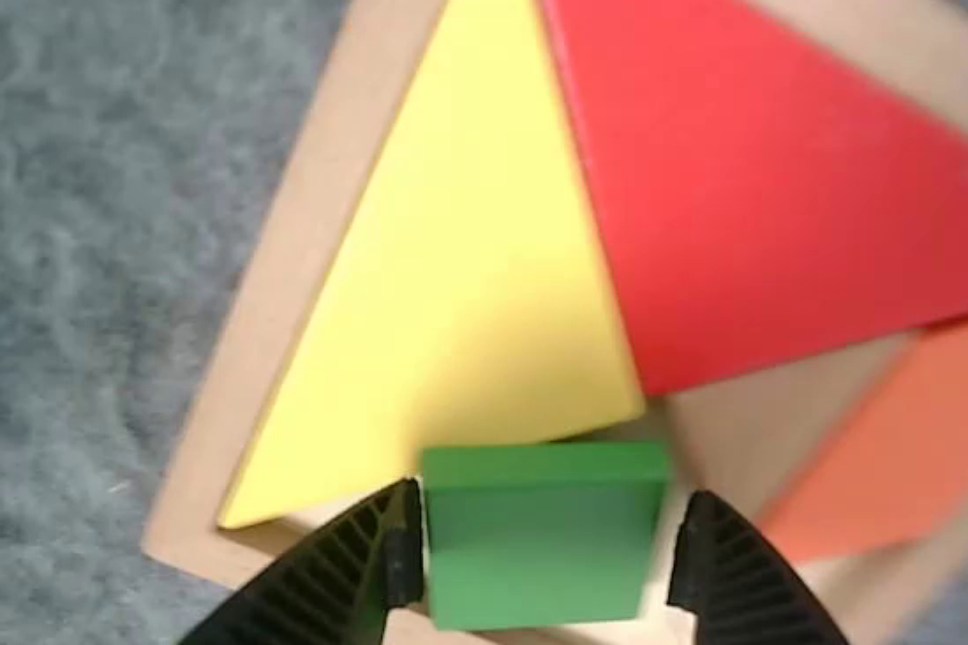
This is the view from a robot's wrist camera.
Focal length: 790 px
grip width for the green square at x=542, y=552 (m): 0.038
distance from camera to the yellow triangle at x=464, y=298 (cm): 11.8
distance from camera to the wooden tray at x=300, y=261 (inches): 4.5
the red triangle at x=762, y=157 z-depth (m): 0.110
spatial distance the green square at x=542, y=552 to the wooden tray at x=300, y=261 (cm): 6.0
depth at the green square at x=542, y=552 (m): 0.130
